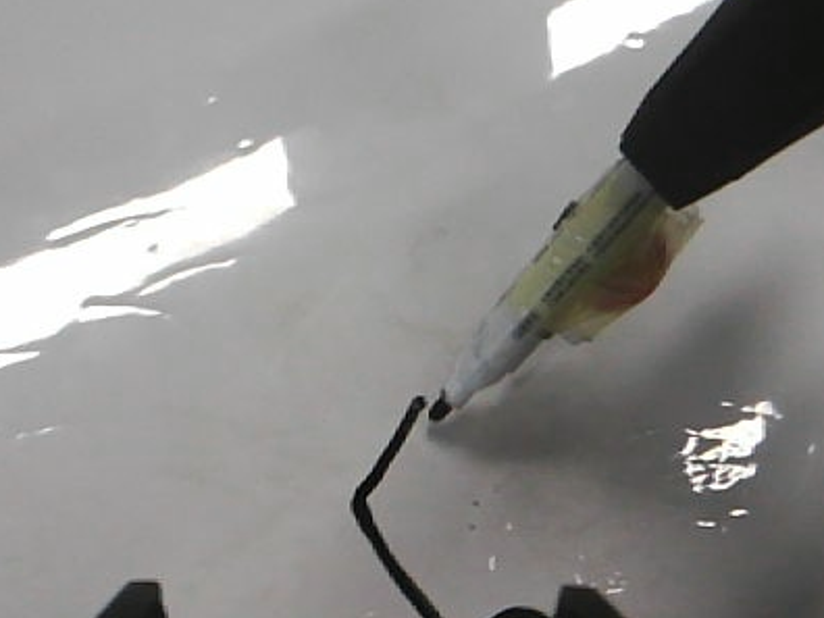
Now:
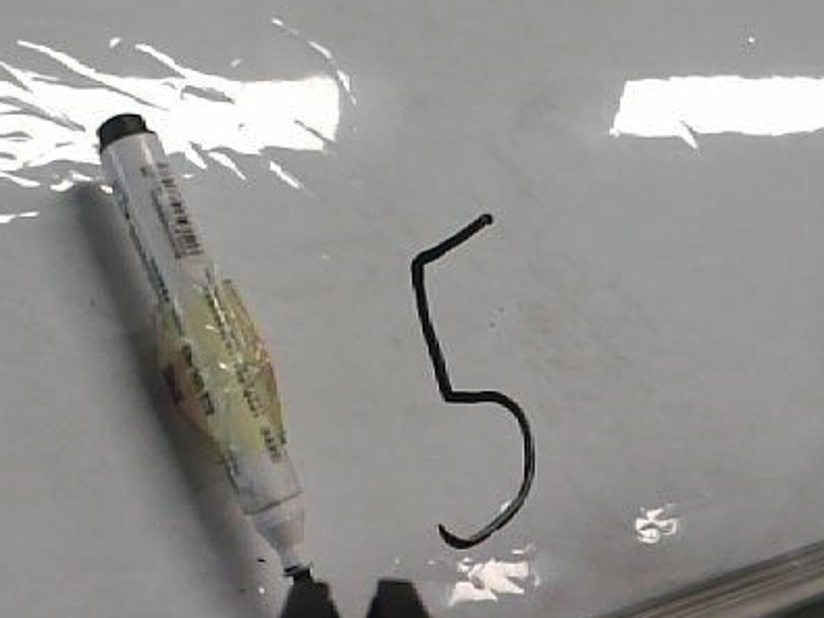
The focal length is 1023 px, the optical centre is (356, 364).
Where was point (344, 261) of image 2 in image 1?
[270, 547]
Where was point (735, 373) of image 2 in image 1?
[772, 432]
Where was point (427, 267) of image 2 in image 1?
[371, 500]
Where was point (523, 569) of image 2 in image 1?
out of view
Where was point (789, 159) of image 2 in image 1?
hidden
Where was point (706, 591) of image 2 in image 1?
out of view
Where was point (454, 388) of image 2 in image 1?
out of view
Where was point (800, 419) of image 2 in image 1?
out of view
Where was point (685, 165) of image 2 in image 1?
hidden
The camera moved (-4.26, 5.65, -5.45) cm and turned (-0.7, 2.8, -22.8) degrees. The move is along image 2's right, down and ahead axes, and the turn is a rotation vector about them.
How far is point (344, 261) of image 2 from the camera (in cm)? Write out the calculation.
Same point in image 1: (270, 547)
Lens distortion: small
With the camera's turn undone = (270, 547) rotated by (0.7, -2.8, 22.8) degrees = (159, 478)
Parallax in y = 478 - 261 = 217 px
Pixels from centre = 478 - 364 = 114 px
Depth = (focal length × move down - pixels from centre × move ahead) / parallax = (1023 × 5.65 - 114 × (-5.45)) / 217 = (5779.95 - (-621.3)) / 217 = 6401.25 / 217 = 29.5 cm
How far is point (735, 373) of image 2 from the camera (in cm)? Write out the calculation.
Same point in image 1: (772, 432)
Lens distortion: small
With the camera's turn undone = (772, 432) rotated by (0.7, -2.8, 22.8) degrees = (661, 562)
Parallax in y = 562 - 373 = 189 px
Pixels from centre = 562 - 364 = 198 px
Depth = (focal length × move down - pixels from centre × move ahead) / parallax = (1023 × 5.65 - 198 × (-5.45)) / 189 = (5779.95 - (-1079.1)) / 189 = 6859.05 / 189 = 36.3 cm
